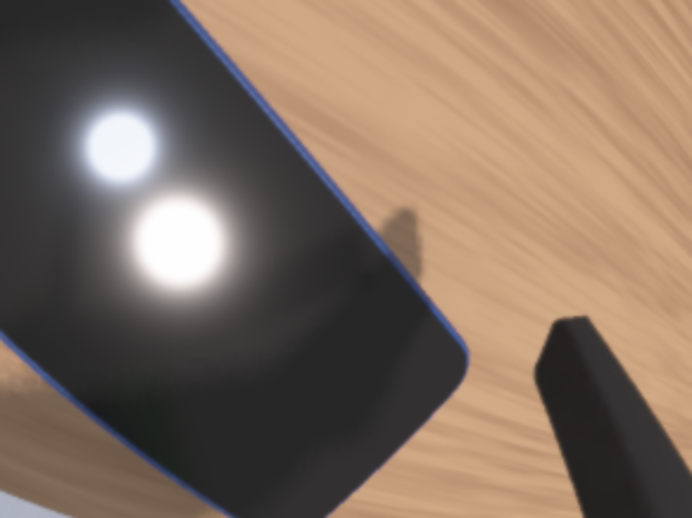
Out of the spot at (540, 110) and the spot at (184, 236), which is closer in? The spot at (184, 236) is closer to the camera.
How far away does the phone located at (143, 224) sit from the point where this was shot? Its depth is about 9.9 cm.
How far are the phone located at (143, 224) and the spot at (236, 326) from each other? The distance is about 2.8 cm.
what is distance of the spot at (260, 160) to the camera About 10.5 cm.
